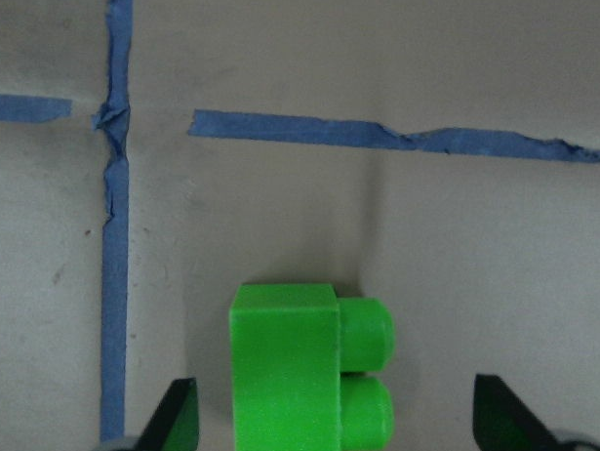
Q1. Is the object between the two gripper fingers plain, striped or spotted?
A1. Plain

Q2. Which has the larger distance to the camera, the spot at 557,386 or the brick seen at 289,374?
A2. spot at 557,386

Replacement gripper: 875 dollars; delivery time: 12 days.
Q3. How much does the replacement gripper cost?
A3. The replacement gripper costs 875 dollars.

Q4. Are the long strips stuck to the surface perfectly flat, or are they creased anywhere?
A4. The strips are creased and bunched up in places.

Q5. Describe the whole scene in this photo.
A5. A bright green toy brick with two round studs pointing right sits on a dull brownish-grey surface. Strips of blue tape run down the left side and across the upper part of the surface. Two dark gripper fingertips show at the bottom, one on each side of the brick.

